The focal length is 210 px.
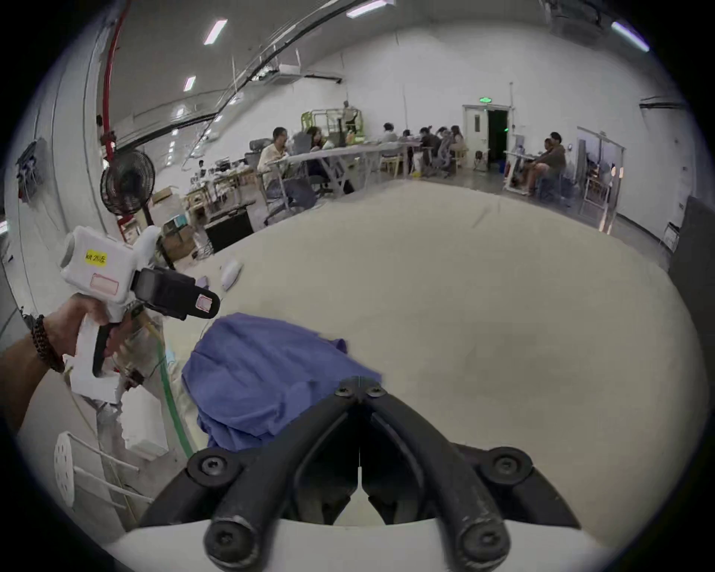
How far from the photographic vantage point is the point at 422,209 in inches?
29.72

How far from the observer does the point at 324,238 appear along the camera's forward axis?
0.623m

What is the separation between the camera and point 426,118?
5064mm

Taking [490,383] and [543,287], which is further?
[543,287]

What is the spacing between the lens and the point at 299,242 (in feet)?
2.048

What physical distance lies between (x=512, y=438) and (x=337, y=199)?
1.076 meters

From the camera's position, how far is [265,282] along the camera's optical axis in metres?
0.467

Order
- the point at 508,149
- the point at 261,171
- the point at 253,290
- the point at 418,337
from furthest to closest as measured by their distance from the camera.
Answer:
the point at 508,149
the point at 261,171
the point at 253,290
the point at 418,337

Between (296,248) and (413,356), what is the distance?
0.451 m

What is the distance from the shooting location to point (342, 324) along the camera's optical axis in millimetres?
336

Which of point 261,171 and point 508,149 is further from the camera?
point 508,149

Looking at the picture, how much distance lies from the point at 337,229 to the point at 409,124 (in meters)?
7.253

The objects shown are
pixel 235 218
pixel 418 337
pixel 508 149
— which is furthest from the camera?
pixel 508 149

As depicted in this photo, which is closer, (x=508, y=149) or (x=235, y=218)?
(x=235, y=218)

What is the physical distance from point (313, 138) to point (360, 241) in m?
2.543

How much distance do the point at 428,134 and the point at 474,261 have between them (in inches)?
177.48

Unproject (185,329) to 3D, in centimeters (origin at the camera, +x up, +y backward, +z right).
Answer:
(-9.8, -36.8, -38.8)

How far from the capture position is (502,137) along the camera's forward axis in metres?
4.098

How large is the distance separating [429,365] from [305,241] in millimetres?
502

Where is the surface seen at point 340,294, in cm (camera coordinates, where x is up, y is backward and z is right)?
(-1.5, -40.0, -3.2)

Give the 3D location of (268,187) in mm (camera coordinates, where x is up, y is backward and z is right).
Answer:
(1152, -2173, -1041)

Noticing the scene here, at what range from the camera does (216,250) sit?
4.641 ft

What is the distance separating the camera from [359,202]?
3.003 ft
